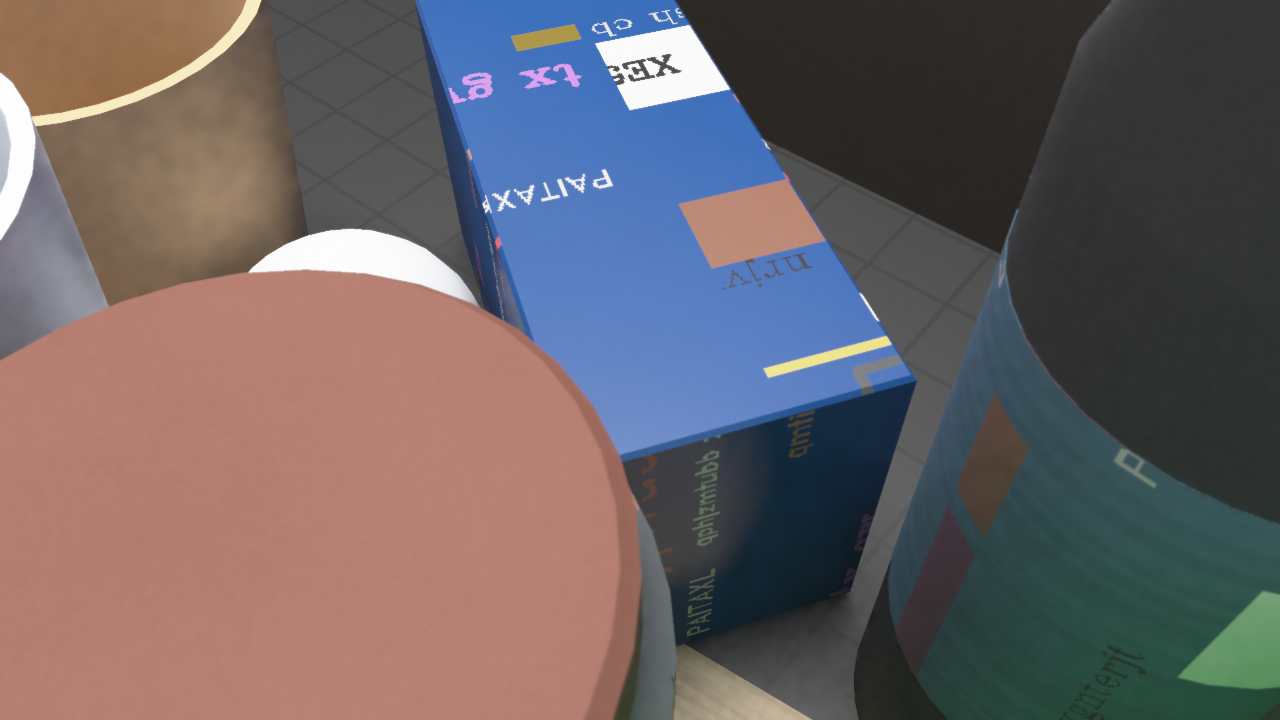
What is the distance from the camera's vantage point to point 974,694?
5.78 inches

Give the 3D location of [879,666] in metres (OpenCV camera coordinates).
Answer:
(0.042, 0.054, 0.179)

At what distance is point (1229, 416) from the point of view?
8.8 centimetres

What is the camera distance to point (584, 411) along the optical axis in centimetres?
10.8

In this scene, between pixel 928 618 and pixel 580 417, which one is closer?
pixel 580 417

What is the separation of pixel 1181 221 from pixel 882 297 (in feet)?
0.613

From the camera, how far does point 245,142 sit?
21.0 cm

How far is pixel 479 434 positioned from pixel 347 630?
0.078ft

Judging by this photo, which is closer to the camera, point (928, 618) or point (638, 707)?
point (638, 707)

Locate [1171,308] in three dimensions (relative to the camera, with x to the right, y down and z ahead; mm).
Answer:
(46, -4, 87)

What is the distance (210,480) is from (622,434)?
0.064m

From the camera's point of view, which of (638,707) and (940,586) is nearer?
(638,707)

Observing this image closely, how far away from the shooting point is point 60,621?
9.3 cm

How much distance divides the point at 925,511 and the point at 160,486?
101 millimetres

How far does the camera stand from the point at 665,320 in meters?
0.167

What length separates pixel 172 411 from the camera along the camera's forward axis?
10.8cm

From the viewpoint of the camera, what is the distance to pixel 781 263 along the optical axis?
0.175 metres
